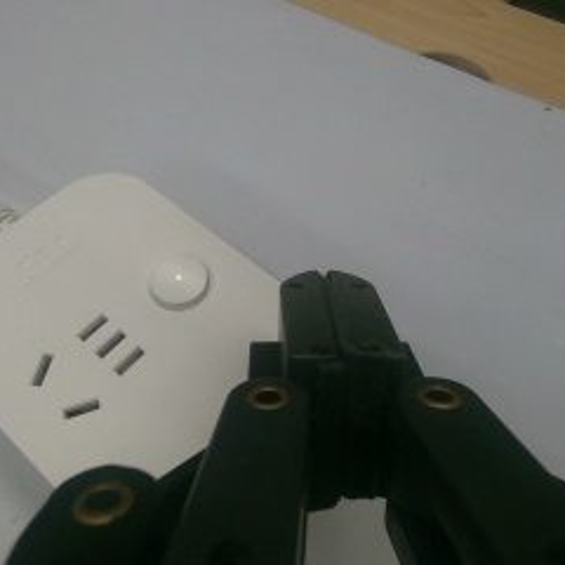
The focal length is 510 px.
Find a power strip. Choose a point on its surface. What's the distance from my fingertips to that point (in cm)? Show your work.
Where the fingertips would meet: at (308, 312), depth ≈ 11.2 cm
Power strip: at (97, 318), depth ≈ 12.2 cm
Ahead = object depth - fingertip depth = 12.2 - 11.2 = 1.0 cm
Right of the fingertips ≈ -4.9 cm
Down from the fingertips ≈ 0.2 cm
Total distance = √(ahead² + right² + down²) = √(1.0² + (-4.9)² + 0.2²) = 5.0 cm
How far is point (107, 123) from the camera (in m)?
0.200
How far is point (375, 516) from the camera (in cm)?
12.1
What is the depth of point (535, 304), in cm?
16.7
